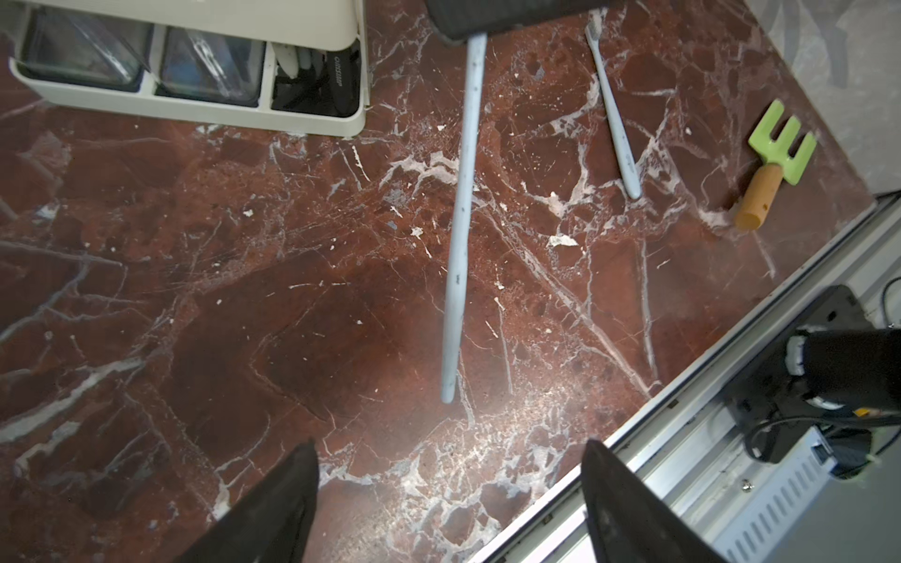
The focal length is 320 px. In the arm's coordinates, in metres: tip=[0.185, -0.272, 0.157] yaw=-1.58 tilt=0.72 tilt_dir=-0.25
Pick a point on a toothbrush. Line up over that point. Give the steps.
Toothbrush: at (592, 32)
Going straight down, the gripper lands at: (407, 397)
Offset right in the image ≈ 0.182 m
Offset up in the image ≈ 0.338 m
Image right, in the arm's axes = (cos(yaw), sin(yaw)) = (cos(-1.58), sin(-1.58)) = (-0.009, -1.000)
Image up, in the arm's axes = (-sin(yaw), cos(yaw)) = (1.000, -0.009)
Move = offset right × image right + offset up × image up = 0.182 × (-0.009, -1.000) + 0.338 × (1.000, -0.009) = (0.336, -0.185) m
Target = tip + move = (0.185, -0.272) + (0.336, -0.185) = (0.521, -0.457) m
Distance to move = √(0.336² + (-0.185)²) = 0.384 m
Lined up to begin with (within 0.02 m)? 0.384 ≥ 0.02, so no
